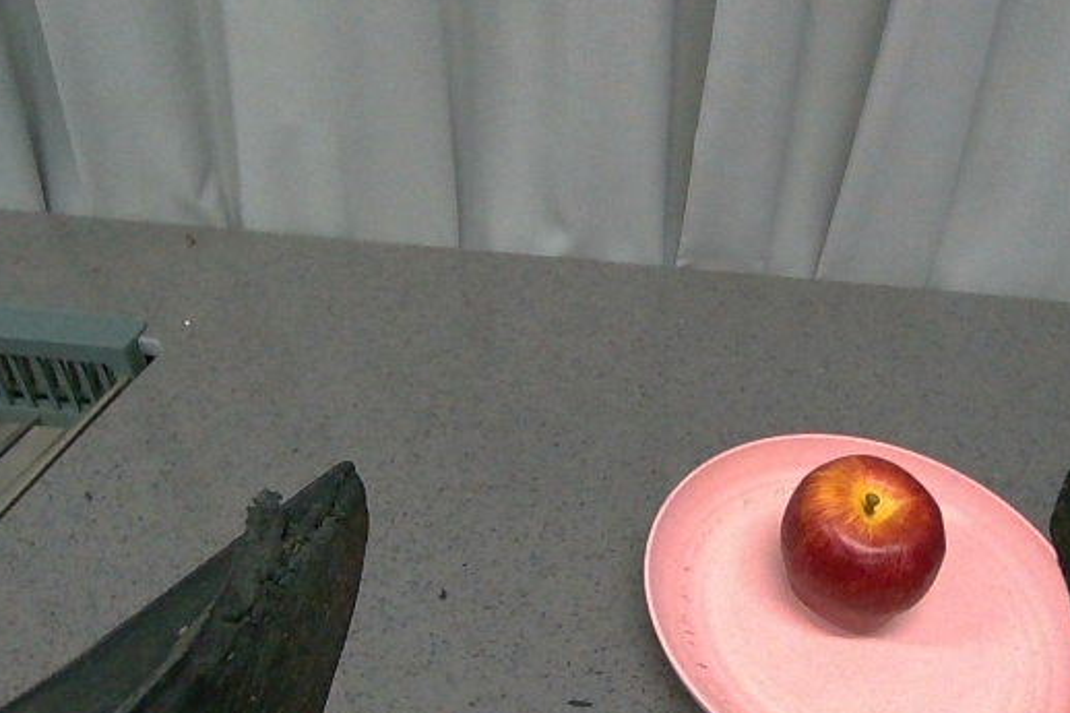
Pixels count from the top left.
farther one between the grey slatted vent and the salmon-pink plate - the grey slatted vent
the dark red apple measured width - 7.8 cm
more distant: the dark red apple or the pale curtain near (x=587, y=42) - the pale curtain
